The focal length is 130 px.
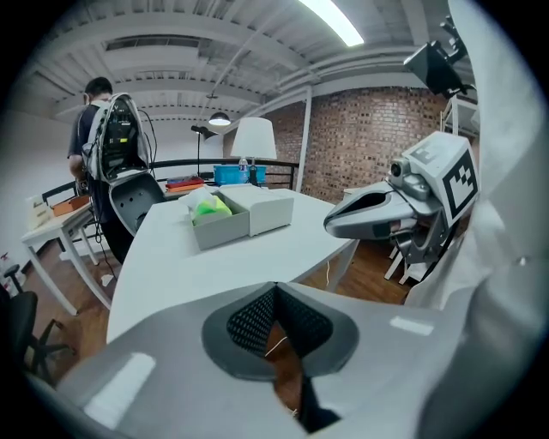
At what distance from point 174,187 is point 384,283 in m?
1.965

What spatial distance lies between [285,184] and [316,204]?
239.4 centimetres

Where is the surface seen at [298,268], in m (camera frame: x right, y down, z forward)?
(0.045, 0.090, 0.222)

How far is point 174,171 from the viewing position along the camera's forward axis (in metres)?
3.569

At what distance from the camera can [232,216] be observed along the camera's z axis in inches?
10.32

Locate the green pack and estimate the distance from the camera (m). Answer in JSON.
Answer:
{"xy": [211, 207], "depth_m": 0.281}

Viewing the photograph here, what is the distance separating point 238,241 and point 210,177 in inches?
50.63

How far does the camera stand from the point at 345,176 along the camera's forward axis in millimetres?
1956

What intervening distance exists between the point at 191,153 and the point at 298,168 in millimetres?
4518

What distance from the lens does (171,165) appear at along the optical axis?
1.305 metres

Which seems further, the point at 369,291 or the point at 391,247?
the point at 391,247

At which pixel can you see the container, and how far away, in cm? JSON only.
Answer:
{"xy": [222, 227], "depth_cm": 25.6}

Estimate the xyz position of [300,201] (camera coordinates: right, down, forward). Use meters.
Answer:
(0.129, -0.084, 0.617)

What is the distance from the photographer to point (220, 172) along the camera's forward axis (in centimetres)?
89.5

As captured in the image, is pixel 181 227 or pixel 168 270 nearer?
pixel 168 270

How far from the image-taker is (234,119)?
429.1 centimetres

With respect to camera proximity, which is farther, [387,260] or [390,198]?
[387,260]

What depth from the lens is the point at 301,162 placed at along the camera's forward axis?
2.437 metres

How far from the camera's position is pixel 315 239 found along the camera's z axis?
0.315m
